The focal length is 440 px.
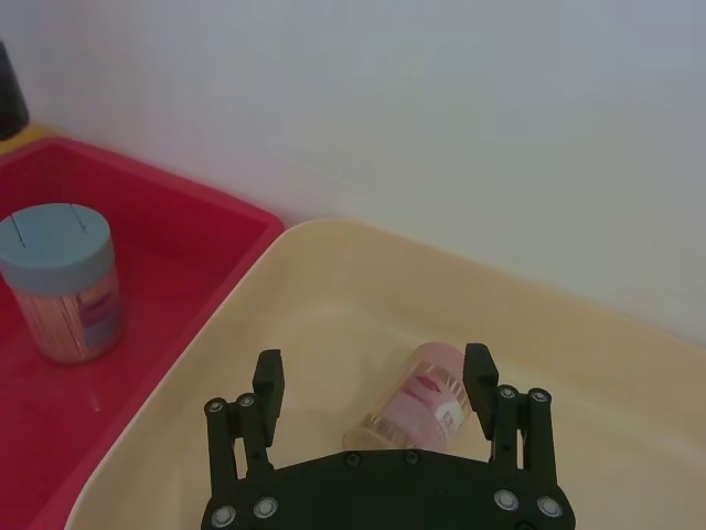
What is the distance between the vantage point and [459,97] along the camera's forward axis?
0.753 ft

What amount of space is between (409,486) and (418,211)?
19.7 centimetres

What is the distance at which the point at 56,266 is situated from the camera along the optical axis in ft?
0.653

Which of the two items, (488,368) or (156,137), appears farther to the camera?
(156,137)

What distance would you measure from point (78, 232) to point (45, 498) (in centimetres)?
12.7

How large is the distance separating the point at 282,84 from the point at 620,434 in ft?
1.055

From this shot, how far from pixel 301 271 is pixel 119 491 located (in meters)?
0.164

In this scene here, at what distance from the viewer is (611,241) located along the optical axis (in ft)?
0.814

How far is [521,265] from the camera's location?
27.5 cm

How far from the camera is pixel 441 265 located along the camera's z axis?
0.938 feet

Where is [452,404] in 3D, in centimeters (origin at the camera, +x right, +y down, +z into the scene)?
(5.3, 7.6, 23.4)

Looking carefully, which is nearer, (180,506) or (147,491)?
(147,491)

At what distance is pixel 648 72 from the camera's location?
19.6 centimetres

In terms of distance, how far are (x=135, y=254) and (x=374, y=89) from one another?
20.8cm

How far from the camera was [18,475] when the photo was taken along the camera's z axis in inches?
8.15

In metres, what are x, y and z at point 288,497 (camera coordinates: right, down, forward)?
(-0.016, 0.055, 0.101)

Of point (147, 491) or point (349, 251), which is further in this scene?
point (349, 251)

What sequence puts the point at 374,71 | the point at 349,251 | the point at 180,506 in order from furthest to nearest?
the point at 349,251 > the point at 374,71 > the point at 180,506

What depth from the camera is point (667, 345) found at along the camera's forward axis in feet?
0.880

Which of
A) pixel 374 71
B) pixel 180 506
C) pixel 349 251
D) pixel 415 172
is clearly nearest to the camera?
pixel 180 506

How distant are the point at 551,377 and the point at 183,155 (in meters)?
0.306

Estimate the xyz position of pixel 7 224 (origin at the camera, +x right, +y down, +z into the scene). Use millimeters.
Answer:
(-169, -19, 208)

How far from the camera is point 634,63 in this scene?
0.196m
